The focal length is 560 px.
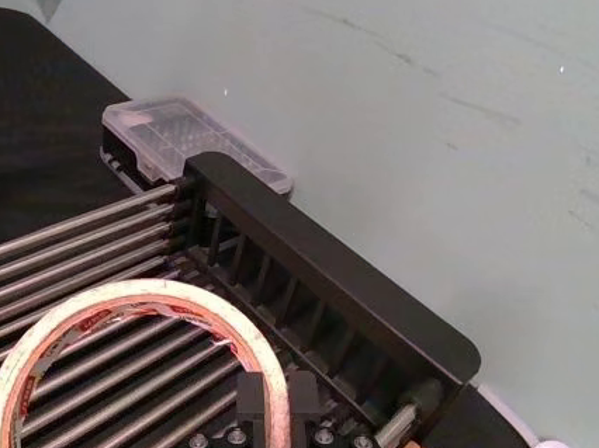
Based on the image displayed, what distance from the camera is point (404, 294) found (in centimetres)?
30.3

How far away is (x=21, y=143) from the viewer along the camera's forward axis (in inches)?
18.69

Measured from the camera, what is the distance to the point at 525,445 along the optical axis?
1.160 ft

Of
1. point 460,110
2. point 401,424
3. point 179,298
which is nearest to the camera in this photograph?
point 179,298

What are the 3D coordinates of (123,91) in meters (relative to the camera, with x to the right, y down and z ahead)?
(-0.196, -0.147, 0.600)

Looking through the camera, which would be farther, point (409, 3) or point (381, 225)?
point (381, 225)

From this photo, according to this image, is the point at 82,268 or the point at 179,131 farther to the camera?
the point at 179,131

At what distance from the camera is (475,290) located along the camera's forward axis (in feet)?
1.181

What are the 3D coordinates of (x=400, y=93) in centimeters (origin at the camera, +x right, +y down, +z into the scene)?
(6.3, -8.3, 35.4)

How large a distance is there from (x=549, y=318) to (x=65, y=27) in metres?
0.614

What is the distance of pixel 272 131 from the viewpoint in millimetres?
449

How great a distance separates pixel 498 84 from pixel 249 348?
213 mm

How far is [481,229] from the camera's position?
34.4cm

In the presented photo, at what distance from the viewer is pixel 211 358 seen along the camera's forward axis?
13.34 inches

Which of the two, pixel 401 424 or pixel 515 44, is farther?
pixel 515 44

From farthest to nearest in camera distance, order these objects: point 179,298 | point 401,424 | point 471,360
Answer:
point 471,360 → point 401,424 → point 179,298

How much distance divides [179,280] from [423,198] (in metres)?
0.173

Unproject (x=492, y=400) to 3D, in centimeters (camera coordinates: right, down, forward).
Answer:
(12.6, 11.6, 37.2)

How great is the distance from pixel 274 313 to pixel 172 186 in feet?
0.346

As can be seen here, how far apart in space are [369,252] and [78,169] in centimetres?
25.8

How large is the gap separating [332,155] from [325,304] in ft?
0.444

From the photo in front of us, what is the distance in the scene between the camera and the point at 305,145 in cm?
42.6

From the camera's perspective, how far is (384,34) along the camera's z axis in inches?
13.69
